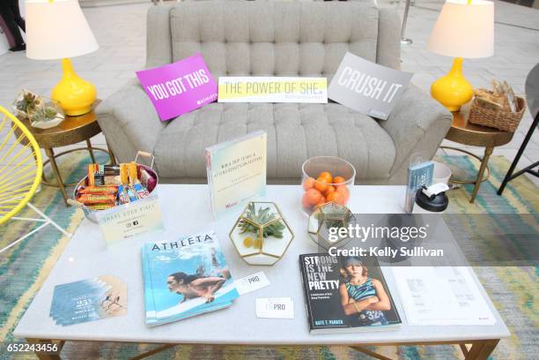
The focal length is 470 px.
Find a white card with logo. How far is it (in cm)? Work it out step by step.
Position in the image: (275, 308)
Opposite edges: (255, 307), (293, 308)
Size in pixels = sqrt((293 - 255)^2 + (308 - 307)^2) = 38 px
True size: about 10.5 cm
Distance = focal length * true size / size in pixels = 470 * 10.5 / 38 = 129.9 cm
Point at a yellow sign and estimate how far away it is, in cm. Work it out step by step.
Position in the image: (272, 89)
Opposite edges: (219, 89), (327, 90)
Size in pixels = sqrt((327 - 219)^2 + (90 - 89)^2) = 108 px
True size: about 55.4 cm
Distance = focal length * true size / size in pixels = 470 * 55.4 / 108 = 241.1 cm
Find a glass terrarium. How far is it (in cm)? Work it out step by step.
Position in the image: (261, 234)
Opposite edges: (261, 202), (262, 264)
Size in pixels = sqrt((262 - 261)^2 + (264 - 202)^2) = 62 px
True size: about 18.7 cm
Distance = focal length * true size / size in pixels = 470 * 18.7 / 62 = 141.8 cm
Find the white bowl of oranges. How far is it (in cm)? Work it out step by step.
Position in the image: (326, 182)
Opposite edges: (301, 201), (350, 163)
Size in pixels = sqrt((350 - 301)^2 + (201 - 163)^2) = 62 px
True size: about 21.1 cm
Distance = focal length * true size / size in pixels = 470 * 21.1 / 62 = 160.0 cm
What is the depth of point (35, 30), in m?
1.951
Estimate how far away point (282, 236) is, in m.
1.423
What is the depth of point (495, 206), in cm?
227.7
